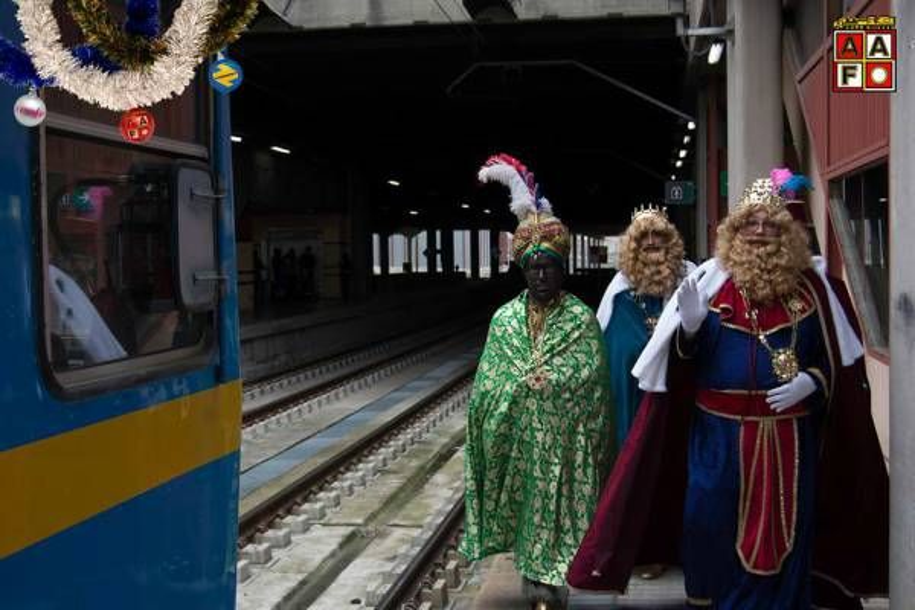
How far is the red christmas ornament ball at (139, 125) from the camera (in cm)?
260.5
